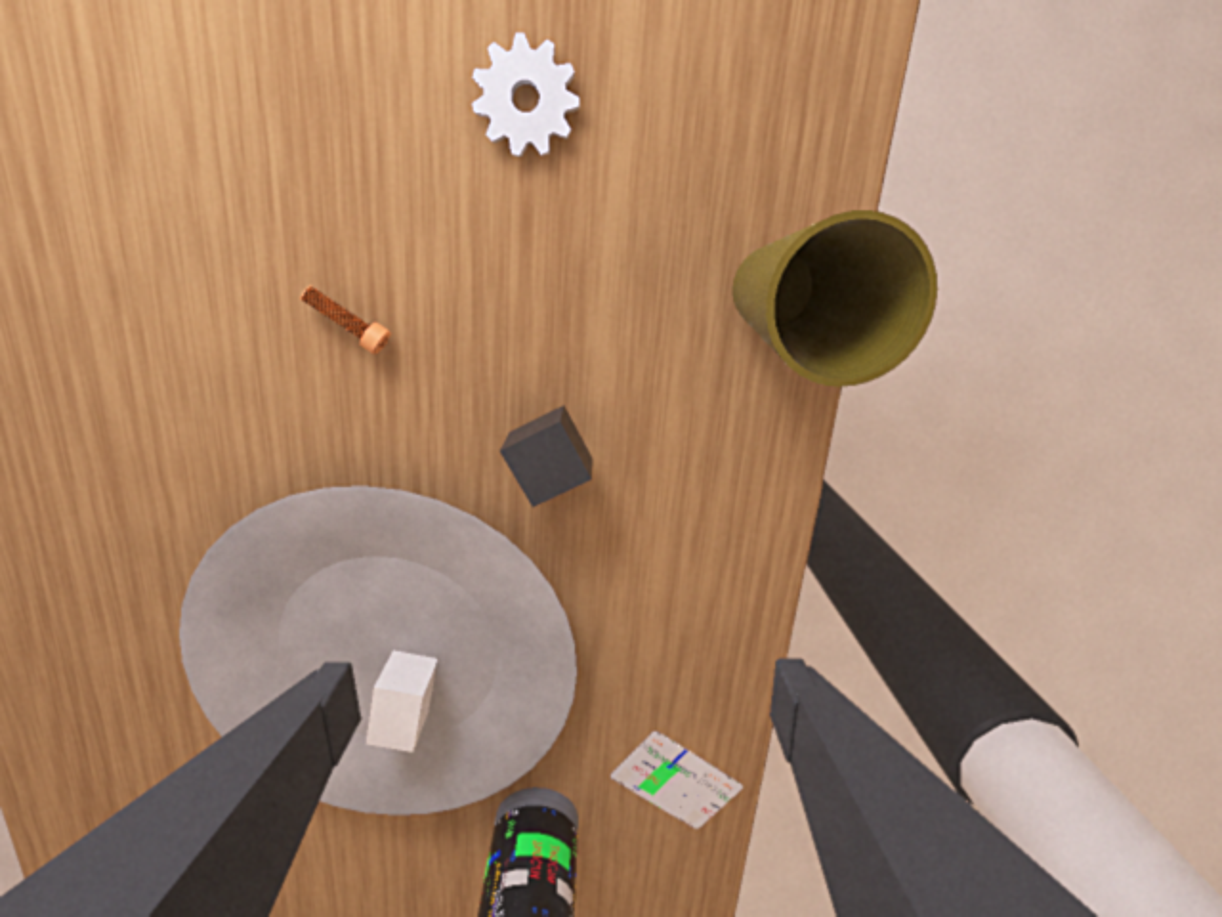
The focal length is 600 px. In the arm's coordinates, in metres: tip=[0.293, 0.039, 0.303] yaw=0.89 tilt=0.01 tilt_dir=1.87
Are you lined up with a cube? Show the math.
Cube: pixel (547, 457)
Spot straight below the gripper: (587, 430)
Offset right in the picture ≈ -0.021 m
Offset up in the picture ≈ -0.004 m
Picture right, in the arm's axes = (cos(yaw), sin(yaw)) = (cos(0.89), sin(0.89)) = (0.629, 0.777)
Picture up, in the arm's axes = (-sin(yaw), cos(yaw)) = (-0.777, 0.629)
Move = offset right · picture right + offset up · picture up = -0.021 · (0.629, 0.777) + (-0.004) · (-0.777, 0.629) = (-0.010, -0.019) m
Goal = tip + move = (0.293, 0.039) + (-0.010, -0.019) = (0.283, 0.020) m
Distance to move = √((-0.010)² + (-0.019)²) = 0.021 m
Lined up (within 0.02 m)? 0.021 ≥ 0.02, so no
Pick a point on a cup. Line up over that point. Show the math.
Cup: pixel (841, 297)
Spot straight below the gripper: (587, 430)
Offset right in the picture ≈ 0.126 m
Offset up in the picture ≈ 0.079 m
Picture right, in the arm's axes = (cos(yaw), sin(yaw)) = (cos(0.89), sin(0.89)) = (0.629, 0.777)
Picture up, in the arm's axes = (-sin(yaw), cos(yaw)) = (-0.777, 0.629)
Move = offset right · picture right + offset up · picture up = 0.126 · (0.629, 0.777) + 0.079 · (-0.777, 0.629) = (0.018, 0.148) m
Goal = tip + move = (0.293, 0.039) + (0.018, 0.148) = (0.311, 0.187) m
Distance to move = √(0.018² + 0.148²) = 0.149 m
Lined up to begin with (within 0.02 m)? 0.149 ≥ 0.02, so no
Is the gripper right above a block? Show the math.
Block: pixel (401, 702)
Spot straight below the gripper: (587, 430)
Offset right in the picture ≈ -0.117 m
Offset up in the picture ≈ -0.163 m
Picture right, in the arm's axes = (cos(yaw), sin(yaw)) = (cos(0.89), sin(0.89)) = (0.629, 0.777)
Picture up, in the arm's axes = (-sin(yaw), cos(yaw)) = (-0.777, 0.629)
Move = offset right · picture right + offset up · picture up = -0.117 · (0.629, 0.777) + (-0.163) · (-0.777, 0.629) = (0.053, -0.193) m
Goal = tip + move = (0.293, 0.039) + (0.053, -0.193) = (0.346, -0.154) m
Distance to move = √(0.053² + (-0.193)²) = 0.200 m
Lined up (within 0.02 m)? 0.200 ≥ 0.02, so no
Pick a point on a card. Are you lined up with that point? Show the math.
Card: pixel (676, 780)
Spot straight below the gripper: (587, 430)
Offset right in the picture ≈ 0.063 m
Offset up in the picture ≈ -0.270 m
Picture right, in the arm's axes = (cos(yaw), sin(yaw)) = (cos(0.89), sin(0.89)) = (0.629, 0.777)
Picture up, in the arm's axes = (-sin(yaw), cos(yaw)) = (-0.777, 0.629)
Move = offset right · picture right + offset up · picture up = 0.063 · (0.629, 0.777) + (-0.270) · (-0.777, 0.629) = (0.249, -0.121) m
Goal = tip + move = (0.293, 0.039) + (0.249, -0.121) = (0.542, -0.082) m
Distance to move = √(0.249² + (-0.121)²) = 0.277 m
Lined up (within 0.02 m)? 0.277 ≥ 0.02, so no
